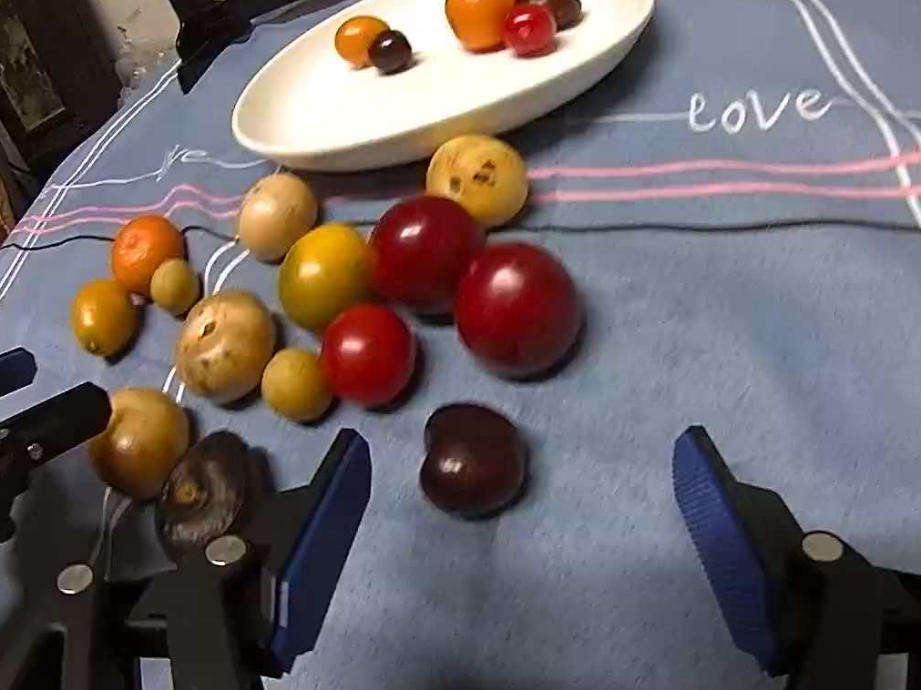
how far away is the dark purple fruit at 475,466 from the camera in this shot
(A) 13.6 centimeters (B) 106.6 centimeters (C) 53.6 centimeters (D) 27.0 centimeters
A
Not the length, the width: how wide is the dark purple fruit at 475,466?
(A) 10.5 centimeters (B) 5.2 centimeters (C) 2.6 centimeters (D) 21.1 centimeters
C
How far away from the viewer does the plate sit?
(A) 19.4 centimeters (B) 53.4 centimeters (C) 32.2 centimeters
C
